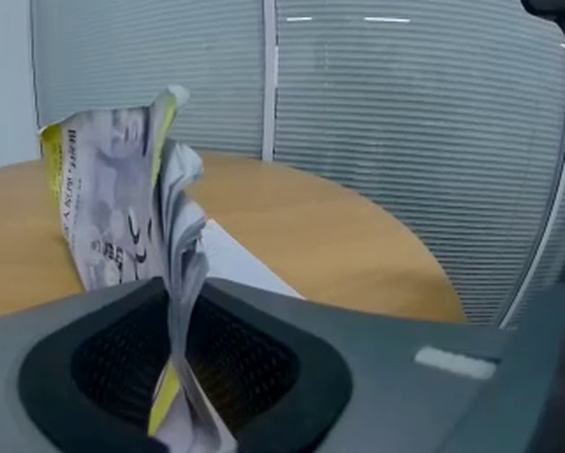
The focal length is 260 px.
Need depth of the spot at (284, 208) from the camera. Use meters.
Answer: Its depth is about 0.476 m.
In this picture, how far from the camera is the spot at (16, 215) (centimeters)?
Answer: The spot at (16, 215) sits about 28.9 cm away.
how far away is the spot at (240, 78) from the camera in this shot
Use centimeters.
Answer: The spot at (240, 78) sits about 76.6 cm away.
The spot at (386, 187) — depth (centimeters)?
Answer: I'd say 90.4 cm.
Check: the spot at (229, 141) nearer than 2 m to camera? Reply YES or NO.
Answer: YES
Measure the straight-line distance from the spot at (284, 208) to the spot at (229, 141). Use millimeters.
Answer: Roughly 493 mm.
